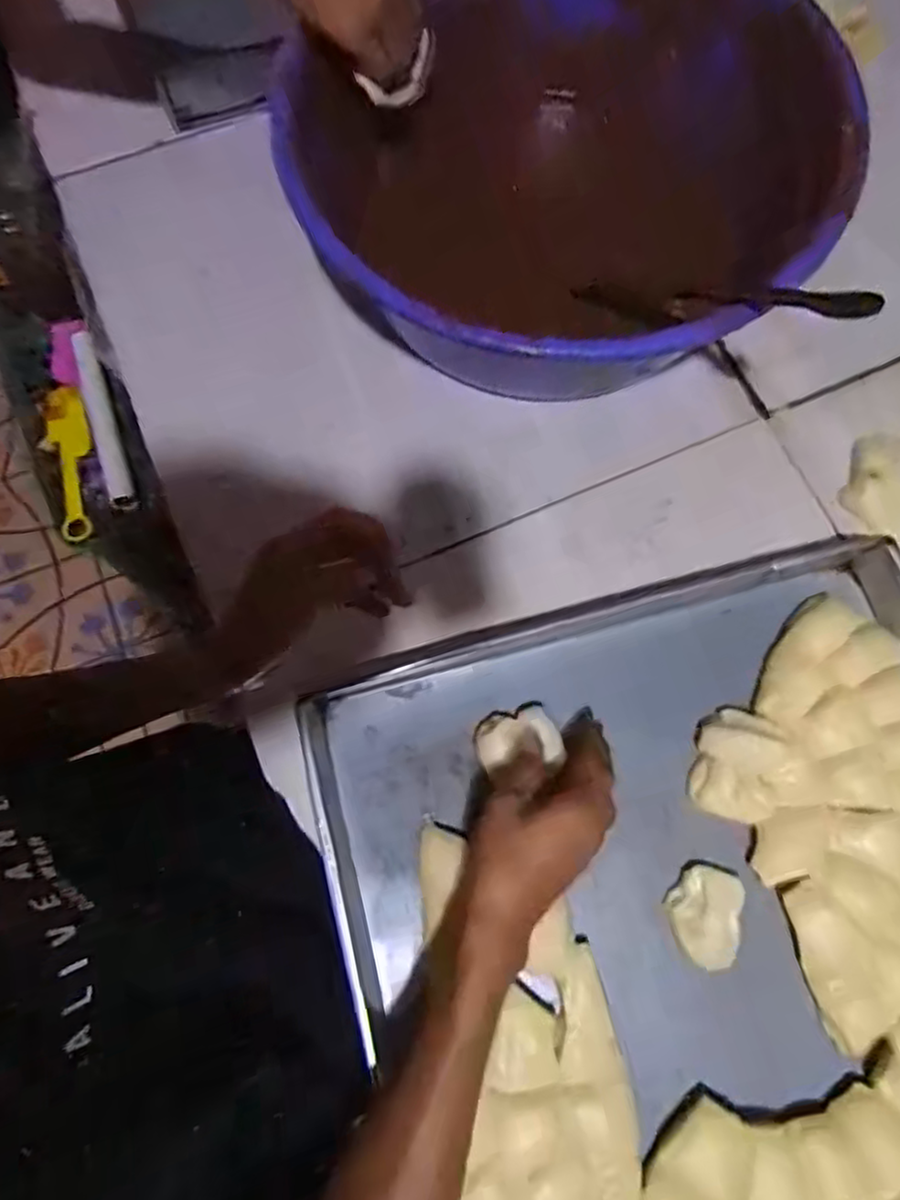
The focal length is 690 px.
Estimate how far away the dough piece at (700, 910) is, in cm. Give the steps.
Endpoints: (707, 863), (707, 971)
Real size ≈ 7.3 cm
Apparent size = 971 - 863 = 108 px
Distance from the camera = focal length × real size / apparent size = 690 × 7.3 / 108 = 46.6 cm
